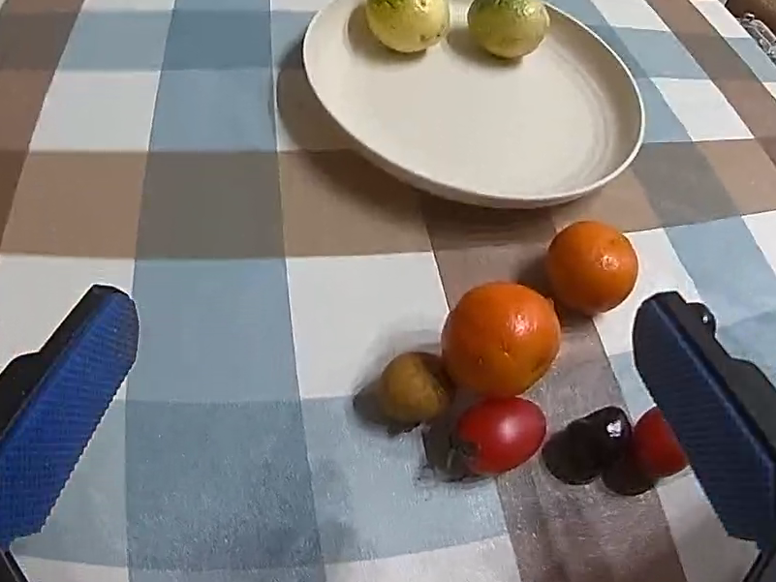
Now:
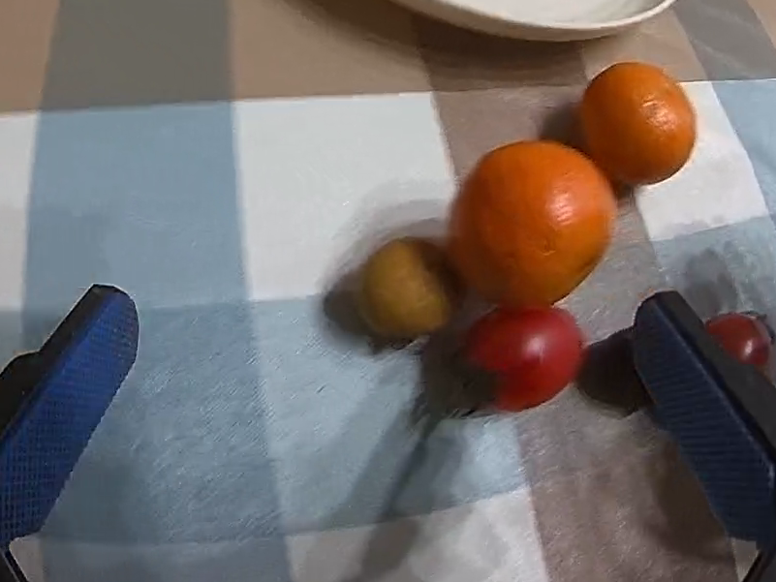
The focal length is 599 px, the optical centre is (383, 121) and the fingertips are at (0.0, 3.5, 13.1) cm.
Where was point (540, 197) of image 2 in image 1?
[502, 316]
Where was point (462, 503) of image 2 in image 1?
[457, 544]
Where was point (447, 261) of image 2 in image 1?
[444, 370]
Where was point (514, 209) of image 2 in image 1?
[485, 325]
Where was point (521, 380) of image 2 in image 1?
[497, 449]
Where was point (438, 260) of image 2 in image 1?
[437, 369]
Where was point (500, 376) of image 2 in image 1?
[481, 446]
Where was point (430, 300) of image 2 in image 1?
[429, 392]
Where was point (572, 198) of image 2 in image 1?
[525, 316]
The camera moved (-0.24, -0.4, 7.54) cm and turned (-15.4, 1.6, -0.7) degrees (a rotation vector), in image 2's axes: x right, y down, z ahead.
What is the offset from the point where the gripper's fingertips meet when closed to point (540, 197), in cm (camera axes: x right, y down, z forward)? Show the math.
Same point in image 1: (502, 316)
Lens distortion: small
Without the rotation = (502, 316) rotated by (15.4, -1.6, 0.7) degrees = (478, 149)
Parallax in x = 478 − 540 = -62 px
Pixels from centre = 478 − 383 = 95 px
Depth = (focal length × move right − pixels from centre × move ahead) / parallax = (599 × (-0.24) − 95 × 7.54) / (-62) = (-143.76 − 716.3) / (-62) = -860.06 / (-62) = 13.9 cm
Right of the camera = (x − centre x) × depth / focal length = (540 − 383) × 13.9 / 599 = 3.6 cm
Down from the camera = (y − centre y) × depth / focal length = (197 − 121) × 13.9 / 599 = 1.8 cm
Offset = (right, down, depth) − fingertips = (3.6, 1.8, 13.9) − (0.0, 3.5, 13.1) = (3.6, -1.7, 0.8) cm
Would closing now pinch that exact spot? maybe
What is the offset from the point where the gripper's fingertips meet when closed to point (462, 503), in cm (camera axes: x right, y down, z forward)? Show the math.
Same point in image 1: (457, 544)
Lens distortion: too large to triangulate
Depth by eye ≈ 14.9 cm
Right of the camera ≈ 2.3 cm
Down from the camera ≈ 11.2 cm
Offset = (right, down, depth) − fingertips = (2.3, 11.2, 14.9) − (0.0, 3.5, 13.1) = (2.3, 7.7, 1.8) cm
Would closing now pinch that exact spot? no
